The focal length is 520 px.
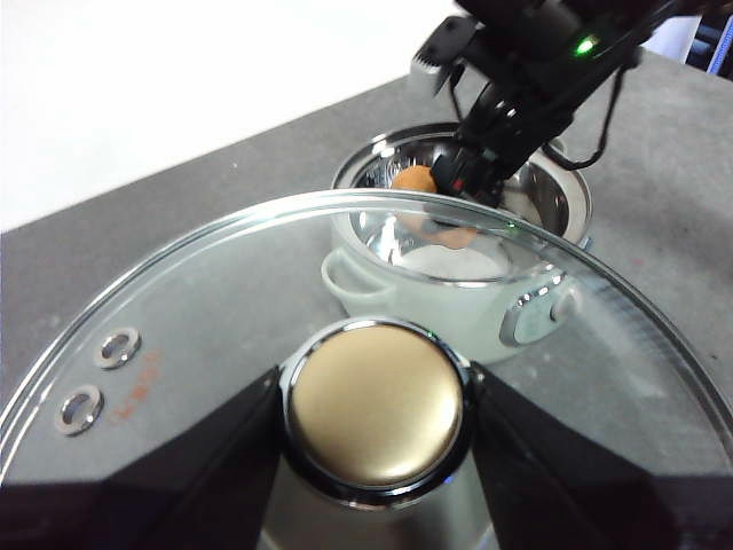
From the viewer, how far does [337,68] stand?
2.756 ft

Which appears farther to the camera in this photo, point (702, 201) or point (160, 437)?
point (702, 201)

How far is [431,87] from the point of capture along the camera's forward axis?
359 mm

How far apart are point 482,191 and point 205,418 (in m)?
0.357

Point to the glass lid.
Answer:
[228, 299]

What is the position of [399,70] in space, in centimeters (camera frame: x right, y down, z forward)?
(4.2, -36.4, 92.2)

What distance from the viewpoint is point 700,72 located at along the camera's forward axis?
876 millimetres

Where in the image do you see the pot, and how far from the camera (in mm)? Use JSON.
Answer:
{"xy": [572, 189], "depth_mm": 496}

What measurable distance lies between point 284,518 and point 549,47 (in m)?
0.309

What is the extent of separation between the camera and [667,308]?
548mm

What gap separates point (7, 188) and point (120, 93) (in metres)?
0.182

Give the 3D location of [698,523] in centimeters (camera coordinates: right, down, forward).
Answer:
(3.2, 2.5, 5.2)

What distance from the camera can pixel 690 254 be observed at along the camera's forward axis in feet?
1.958

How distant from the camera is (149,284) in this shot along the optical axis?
0.194 m

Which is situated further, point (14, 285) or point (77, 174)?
point (77, 174)

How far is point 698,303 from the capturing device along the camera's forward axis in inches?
21.66

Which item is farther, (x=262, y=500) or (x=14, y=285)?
(x=14, y=285)

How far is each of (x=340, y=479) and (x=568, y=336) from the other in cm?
12.1

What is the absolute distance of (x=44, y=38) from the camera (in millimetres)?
579
